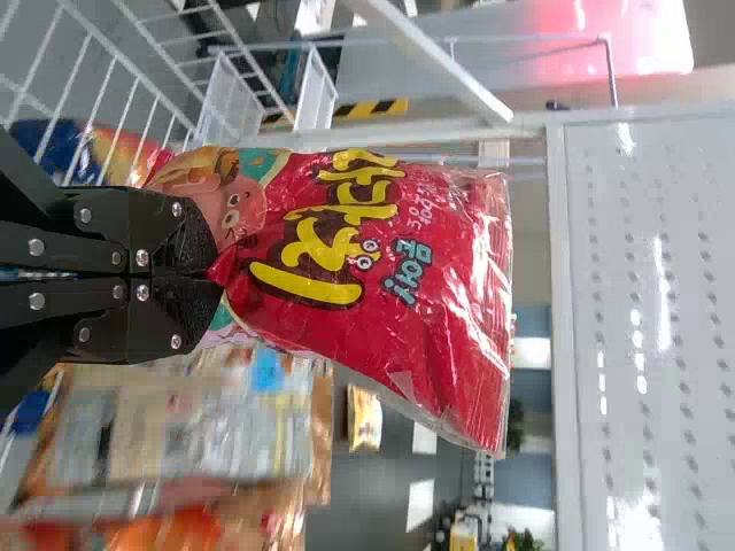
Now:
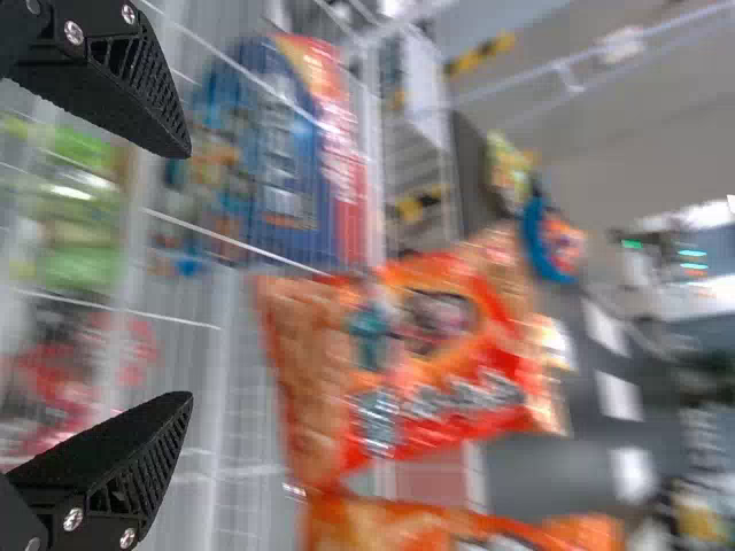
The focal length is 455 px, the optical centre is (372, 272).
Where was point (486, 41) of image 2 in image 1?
[383, 98]
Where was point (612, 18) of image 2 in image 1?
hidden
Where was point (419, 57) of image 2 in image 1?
[315, 92]
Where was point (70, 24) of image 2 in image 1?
moved
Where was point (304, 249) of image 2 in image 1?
hidden
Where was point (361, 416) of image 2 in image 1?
out of view
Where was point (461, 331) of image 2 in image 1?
out of view
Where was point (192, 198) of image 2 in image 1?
out of view
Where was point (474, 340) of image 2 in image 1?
out of view
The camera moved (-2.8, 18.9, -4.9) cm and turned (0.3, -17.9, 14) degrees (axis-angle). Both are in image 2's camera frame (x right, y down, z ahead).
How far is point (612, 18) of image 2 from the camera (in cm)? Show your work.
Match in image 1: hidden, so can't triangulate
Estimated depth ≈ 163.1 cm
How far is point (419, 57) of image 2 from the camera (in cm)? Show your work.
Match in image 1: (315, 92)
Lens distortion: small
With the camera's turn undone = (315, 92) rotated by (-0.3, 17.9, -14) degrees = (415, 97)
Shift in y = 97 − 57 = 40 px
Pixels from centre = 97 − 272 = -175 px
Depth = (focal length × move down − pixels from centre × move ahead) ÷ shift = (455 × 18.9 − (-175) × (-4.9)) ÷ 40 = (8599.5 − 857.5) ÷ 40 = 7742 ÷ 40 = 193.6 cm
